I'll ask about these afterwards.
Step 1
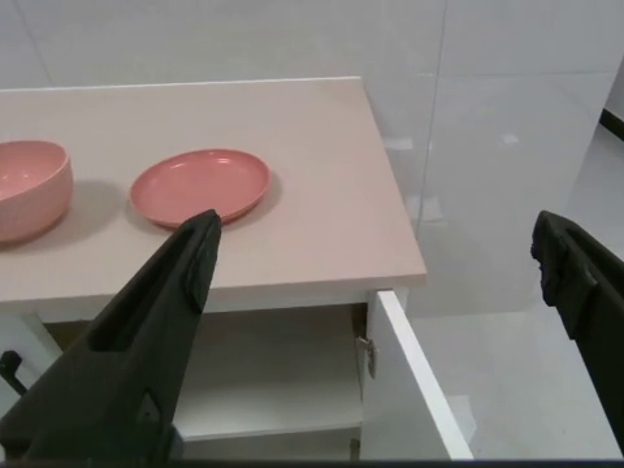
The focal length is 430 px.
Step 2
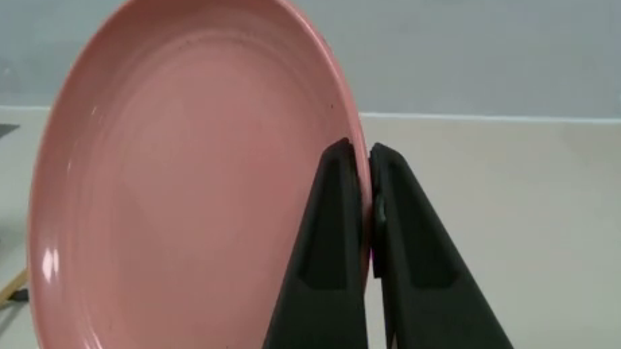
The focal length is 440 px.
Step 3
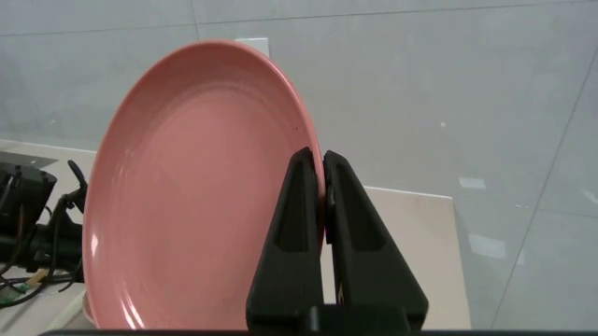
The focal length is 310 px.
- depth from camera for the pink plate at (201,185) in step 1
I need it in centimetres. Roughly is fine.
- 56 cm.
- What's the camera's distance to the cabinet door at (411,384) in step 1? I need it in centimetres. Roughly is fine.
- 36 cm.
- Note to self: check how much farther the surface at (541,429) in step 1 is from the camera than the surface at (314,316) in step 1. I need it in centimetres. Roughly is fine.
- 17 cm.
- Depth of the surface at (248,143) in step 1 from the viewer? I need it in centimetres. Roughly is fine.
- 65 cm.
